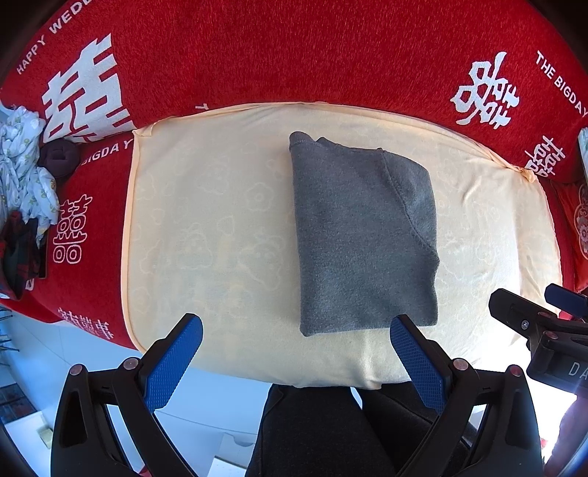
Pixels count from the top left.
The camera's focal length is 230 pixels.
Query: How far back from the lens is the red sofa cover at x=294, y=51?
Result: Estimated at 0.265 m.
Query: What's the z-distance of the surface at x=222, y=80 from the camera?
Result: Maybe 0.326 m.
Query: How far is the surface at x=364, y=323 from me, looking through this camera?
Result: Its depth is about 0.288 m.
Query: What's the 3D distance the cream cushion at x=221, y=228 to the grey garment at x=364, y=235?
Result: Somewhere around 0.228 m.
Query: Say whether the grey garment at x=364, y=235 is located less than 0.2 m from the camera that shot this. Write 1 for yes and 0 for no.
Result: 0
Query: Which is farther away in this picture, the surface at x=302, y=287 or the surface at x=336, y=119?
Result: The surface at x=336, y=119 is deeper.
